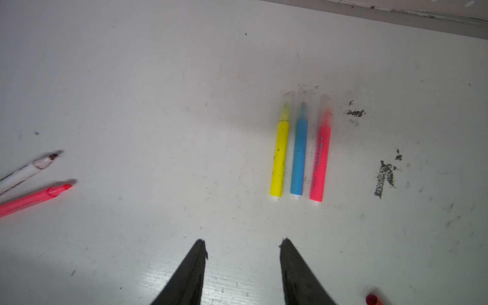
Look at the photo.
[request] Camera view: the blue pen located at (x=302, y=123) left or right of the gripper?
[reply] That's right.
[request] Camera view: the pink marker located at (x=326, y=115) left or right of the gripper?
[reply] That's right.
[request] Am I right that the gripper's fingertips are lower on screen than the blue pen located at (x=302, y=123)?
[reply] Yes.
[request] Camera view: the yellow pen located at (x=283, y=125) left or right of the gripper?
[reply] That's right.
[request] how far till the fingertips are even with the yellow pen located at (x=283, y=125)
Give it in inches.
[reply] Approx. 6 inches.
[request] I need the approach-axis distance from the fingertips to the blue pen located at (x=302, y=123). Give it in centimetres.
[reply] About 16 centimetres.
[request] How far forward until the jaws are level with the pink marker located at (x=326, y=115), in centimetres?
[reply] 17 centimetres or so.
